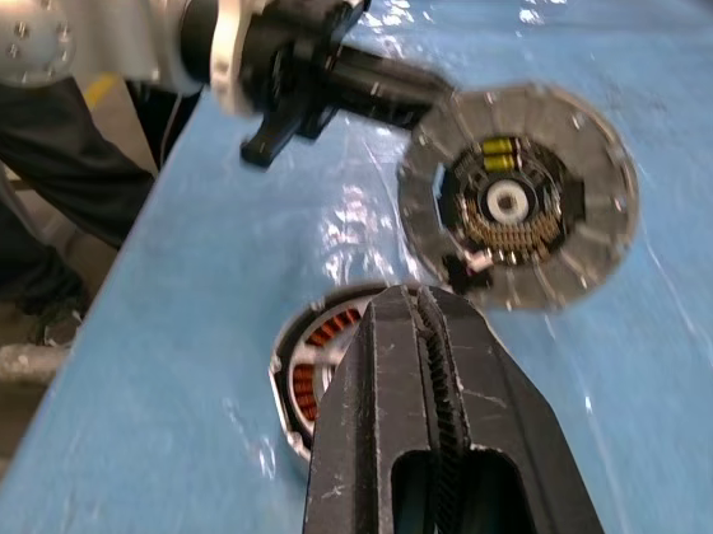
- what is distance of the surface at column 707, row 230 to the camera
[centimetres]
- 29.1cm.
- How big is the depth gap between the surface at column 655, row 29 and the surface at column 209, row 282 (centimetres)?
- 25.3cm.
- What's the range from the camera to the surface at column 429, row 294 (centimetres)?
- 8.7cm.
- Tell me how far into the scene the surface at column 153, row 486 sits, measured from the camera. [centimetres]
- 19.0cm.
